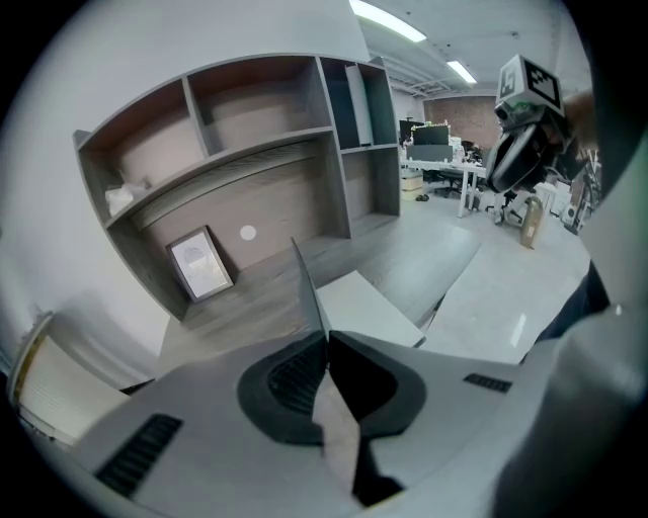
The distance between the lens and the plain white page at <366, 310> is 27.8 cm.
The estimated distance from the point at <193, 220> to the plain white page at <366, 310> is 52.2 cm.
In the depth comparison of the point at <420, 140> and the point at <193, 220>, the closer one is the point at <193, 220>.
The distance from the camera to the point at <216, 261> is 40.7 cm.
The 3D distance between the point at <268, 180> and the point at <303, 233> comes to 22.1 cm.
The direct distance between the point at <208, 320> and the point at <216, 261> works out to 17.4 cm.
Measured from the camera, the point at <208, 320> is 33.4 cm away.
